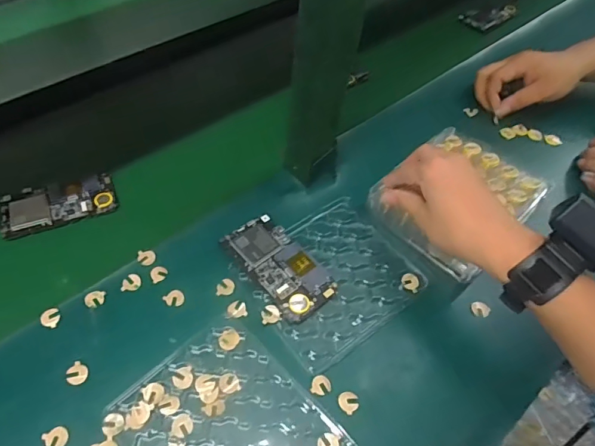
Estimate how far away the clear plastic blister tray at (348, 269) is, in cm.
47.0
